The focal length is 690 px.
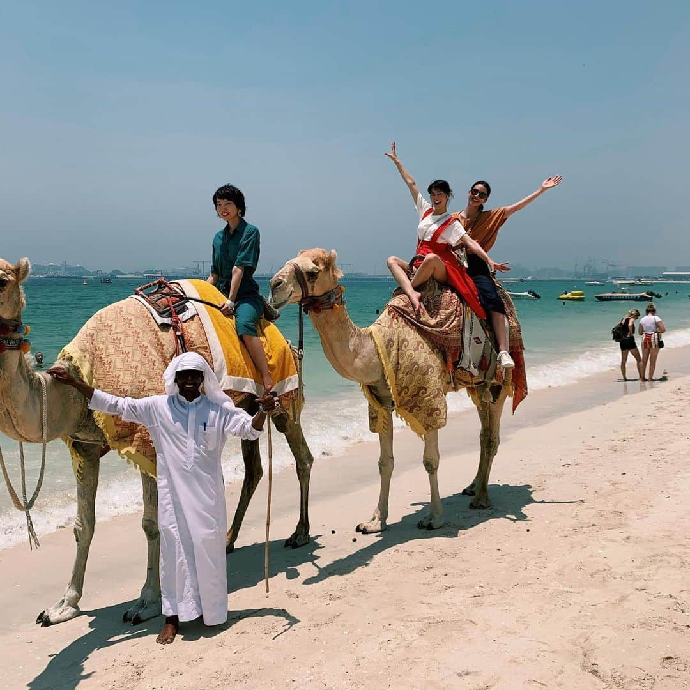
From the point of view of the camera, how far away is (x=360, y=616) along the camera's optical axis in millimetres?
4645

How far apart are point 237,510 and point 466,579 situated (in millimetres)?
2576

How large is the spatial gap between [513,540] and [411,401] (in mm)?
1510

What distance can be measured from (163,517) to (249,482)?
2.50 m

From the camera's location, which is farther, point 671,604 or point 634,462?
point 634,462

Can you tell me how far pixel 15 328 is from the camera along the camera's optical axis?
13.9 feet

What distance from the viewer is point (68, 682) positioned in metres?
4.16

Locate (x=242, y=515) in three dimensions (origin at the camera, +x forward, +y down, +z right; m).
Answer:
(6.79, 1.68, -1.01)

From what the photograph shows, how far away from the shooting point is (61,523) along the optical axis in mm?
7750

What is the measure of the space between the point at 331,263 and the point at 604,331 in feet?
124

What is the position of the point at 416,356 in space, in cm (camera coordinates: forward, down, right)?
(641, 10, 66)

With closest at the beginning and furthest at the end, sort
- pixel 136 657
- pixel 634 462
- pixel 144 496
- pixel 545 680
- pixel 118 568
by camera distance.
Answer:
pixel 545 680 < pixel 136 657 < pixel 144 496 < pixel 118 568 < pixel 634 462

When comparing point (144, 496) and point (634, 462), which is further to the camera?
point (634, 462)

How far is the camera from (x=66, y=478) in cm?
955

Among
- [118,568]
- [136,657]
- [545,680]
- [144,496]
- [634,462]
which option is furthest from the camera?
[634,462]

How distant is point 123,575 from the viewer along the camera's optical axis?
612cm

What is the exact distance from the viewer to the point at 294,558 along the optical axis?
20.3 ft

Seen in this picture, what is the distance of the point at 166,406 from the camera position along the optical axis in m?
4.43

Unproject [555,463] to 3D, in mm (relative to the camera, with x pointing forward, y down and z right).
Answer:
(8898, 1526, 2711)

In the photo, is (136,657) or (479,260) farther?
(479,260)

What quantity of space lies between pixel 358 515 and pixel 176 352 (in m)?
3.25

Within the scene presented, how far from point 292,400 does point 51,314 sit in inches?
1888

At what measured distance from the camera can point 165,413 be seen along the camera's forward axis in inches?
174
